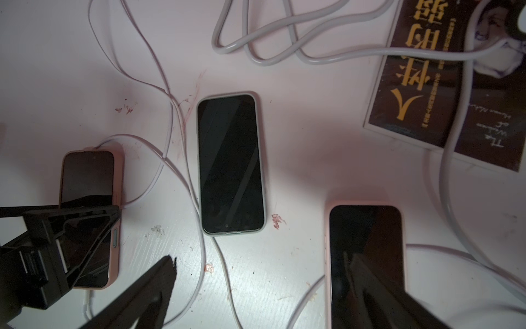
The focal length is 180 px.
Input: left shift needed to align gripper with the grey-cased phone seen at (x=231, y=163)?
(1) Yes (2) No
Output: (1)
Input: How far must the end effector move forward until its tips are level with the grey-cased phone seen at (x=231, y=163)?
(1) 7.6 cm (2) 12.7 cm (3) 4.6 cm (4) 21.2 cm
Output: (2)
